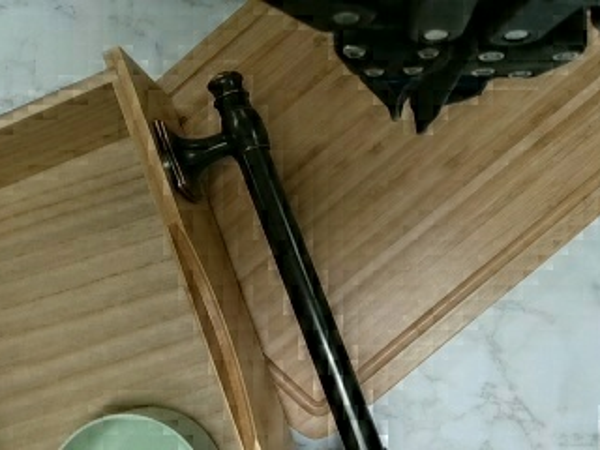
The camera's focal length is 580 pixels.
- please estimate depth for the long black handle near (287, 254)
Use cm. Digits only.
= 36.3
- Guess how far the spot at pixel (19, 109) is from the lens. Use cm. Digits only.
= 35.6
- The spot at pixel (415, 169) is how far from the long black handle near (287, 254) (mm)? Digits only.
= 133
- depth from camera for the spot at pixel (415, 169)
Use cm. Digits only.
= 43.5
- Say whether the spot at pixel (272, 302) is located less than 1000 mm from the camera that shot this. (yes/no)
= yes
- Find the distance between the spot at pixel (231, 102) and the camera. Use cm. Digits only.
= 37.2
